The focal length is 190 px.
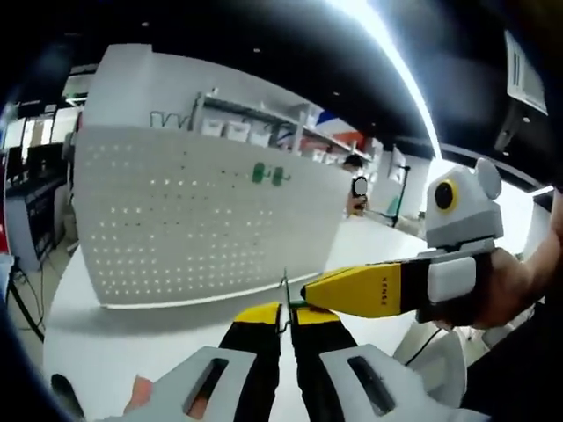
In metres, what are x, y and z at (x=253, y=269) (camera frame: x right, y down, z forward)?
(-0.076, 0.138, 0.455)

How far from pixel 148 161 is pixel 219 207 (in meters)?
0.164

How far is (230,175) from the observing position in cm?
34.0

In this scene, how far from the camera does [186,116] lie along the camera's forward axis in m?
2.112

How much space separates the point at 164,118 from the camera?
1923 mm

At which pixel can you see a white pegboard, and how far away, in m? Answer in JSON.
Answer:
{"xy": [193, 220], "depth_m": 0.322}

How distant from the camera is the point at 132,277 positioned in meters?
0.268

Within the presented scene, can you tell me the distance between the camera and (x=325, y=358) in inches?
1.98

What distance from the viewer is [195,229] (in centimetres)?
33.1

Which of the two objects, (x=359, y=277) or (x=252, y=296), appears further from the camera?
(x=252, y=296)

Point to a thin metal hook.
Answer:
(288,301)

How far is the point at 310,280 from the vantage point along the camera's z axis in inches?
23.53

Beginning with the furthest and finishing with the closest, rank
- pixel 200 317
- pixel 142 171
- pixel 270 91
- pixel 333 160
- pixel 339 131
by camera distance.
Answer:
pixel 339 131, pixel 333 160, pixel 270 91, pixel 200 317, pixel 142 171

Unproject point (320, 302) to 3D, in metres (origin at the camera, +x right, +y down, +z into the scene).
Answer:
(0.017, 0.041, 0.080)

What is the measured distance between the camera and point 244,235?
40.6cm

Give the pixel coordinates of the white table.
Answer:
[133, 343]

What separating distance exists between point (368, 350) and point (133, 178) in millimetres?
349

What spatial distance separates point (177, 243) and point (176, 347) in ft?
0.686

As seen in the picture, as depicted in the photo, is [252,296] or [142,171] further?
[252,296]

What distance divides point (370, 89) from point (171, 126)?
319.0cm
